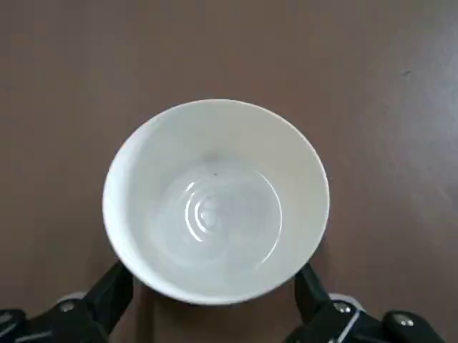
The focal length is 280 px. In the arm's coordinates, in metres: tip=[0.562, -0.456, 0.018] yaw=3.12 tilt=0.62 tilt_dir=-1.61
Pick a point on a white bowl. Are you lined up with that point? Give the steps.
White bowl: pixel (217, 191)
Going straight down, the gripper lands at: (216, 267)
Gap right in the picture ≈ -0.001 m
Gap up in the picture ≈ 0.052 m
Picture right, in the arm's axes = (cos(yaw), sin(yaw)) = (cos(3.12), sin(3.12)) = (-1.000, 0.022)
Picture up, in the arm's axes = (-sin(yaw), cos(yaw)) = (-0.022, -1.000)
Move = gap right · picture right + gap up · picture up = -0.001 · (-1.000, 0.022) + 0.052 · (-0.022, -1.000) = (0.000, -0.052) m
Target = tip + move = (0.562, -0.456) + (0.000, -0.052) = (0.562, -0.508) m
Distance to move = √(0.000² + (-0.052)²) = 0.052 m
Lined up (within 0.02 m)? 0.052 ≥ 0.02, so no
